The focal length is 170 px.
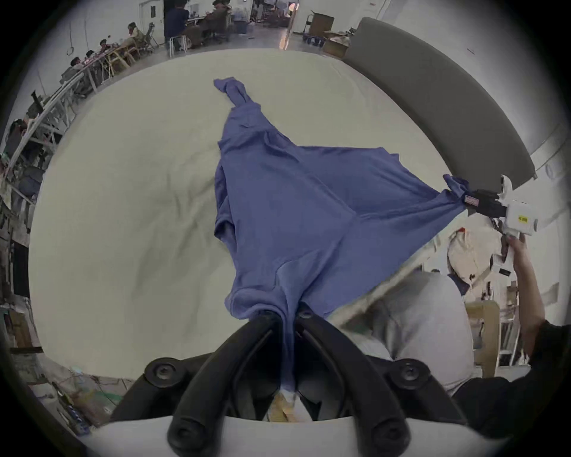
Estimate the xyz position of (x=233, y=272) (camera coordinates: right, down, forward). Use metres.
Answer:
(-0.084, 0.069, 0.257)

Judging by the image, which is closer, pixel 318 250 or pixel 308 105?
pixel 318 250

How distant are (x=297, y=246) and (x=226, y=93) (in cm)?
53.9

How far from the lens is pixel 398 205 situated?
0.287m

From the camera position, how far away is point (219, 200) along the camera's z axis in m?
0.290

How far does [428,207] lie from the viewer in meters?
0.267

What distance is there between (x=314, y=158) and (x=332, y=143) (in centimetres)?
9.8

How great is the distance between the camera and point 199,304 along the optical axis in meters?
0.229

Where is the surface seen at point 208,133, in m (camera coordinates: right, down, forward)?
(-0.185, -0.230, 0.338)

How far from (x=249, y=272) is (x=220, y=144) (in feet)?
0.958

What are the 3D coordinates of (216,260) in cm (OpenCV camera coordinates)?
(-11.2, 5.0, 25.8)

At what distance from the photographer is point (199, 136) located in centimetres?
33.0

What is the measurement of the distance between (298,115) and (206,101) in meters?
0.284

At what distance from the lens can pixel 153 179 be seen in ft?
0.903

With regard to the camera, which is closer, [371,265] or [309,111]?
[371,265]

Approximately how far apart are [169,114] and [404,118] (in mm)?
1056

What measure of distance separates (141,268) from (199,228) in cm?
13.4

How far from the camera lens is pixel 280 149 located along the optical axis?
277 millimetres

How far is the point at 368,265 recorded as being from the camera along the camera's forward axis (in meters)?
0.218

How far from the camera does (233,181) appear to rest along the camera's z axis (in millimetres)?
259

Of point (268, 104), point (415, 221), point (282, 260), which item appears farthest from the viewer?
point (268, 104)

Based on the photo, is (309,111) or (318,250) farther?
(309,111)

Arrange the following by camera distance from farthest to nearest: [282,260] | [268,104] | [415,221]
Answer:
[268,104]
[415,221]
[282,260]
